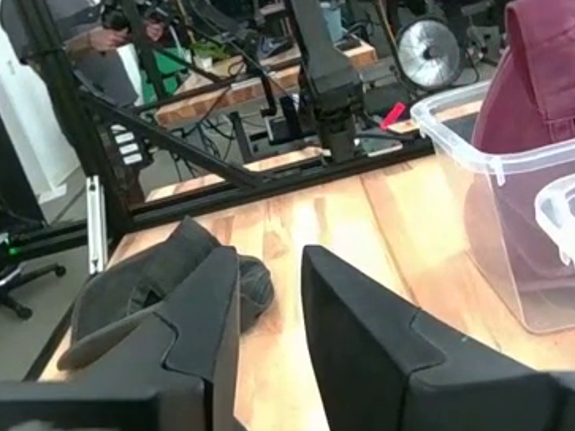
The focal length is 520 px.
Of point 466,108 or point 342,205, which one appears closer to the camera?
point 466,108

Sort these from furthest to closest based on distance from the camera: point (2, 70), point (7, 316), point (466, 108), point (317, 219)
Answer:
point (2, 70)
point (7, 316)
point (317, 219)
point (466, 108)

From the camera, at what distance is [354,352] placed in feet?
0.259

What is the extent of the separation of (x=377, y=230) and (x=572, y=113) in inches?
9.24

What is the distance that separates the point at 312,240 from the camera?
0.622 m

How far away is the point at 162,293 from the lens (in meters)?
0.544

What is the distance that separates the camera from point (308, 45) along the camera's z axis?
0.697m

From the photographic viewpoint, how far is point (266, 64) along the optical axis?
1.859 meters

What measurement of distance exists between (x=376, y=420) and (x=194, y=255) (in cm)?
49.8

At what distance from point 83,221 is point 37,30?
0.318 meters

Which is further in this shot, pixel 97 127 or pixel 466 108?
pixel 97 127

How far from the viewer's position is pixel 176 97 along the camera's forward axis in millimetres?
1874

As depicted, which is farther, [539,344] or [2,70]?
[2,70]

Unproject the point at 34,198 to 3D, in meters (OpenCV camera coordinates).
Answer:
(-1.815, -0.117, 3.527)

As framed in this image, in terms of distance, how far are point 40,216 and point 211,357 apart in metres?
3.912

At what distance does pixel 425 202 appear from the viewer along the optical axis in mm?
636

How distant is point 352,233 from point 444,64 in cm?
341.1

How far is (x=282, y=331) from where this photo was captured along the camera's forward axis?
47.9 centimetres

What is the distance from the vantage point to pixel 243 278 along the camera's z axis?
1.661 feet

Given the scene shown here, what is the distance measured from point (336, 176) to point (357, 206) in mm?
109

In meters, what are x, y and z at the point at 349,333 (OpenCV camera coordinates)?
(0.009, 0.018, 0.081)

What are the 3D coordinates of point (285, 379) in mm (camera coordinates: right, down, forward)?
(-2, 131, 424)

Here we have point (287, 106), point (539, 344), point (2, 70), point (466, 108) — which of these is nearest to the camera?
point (539, 344)
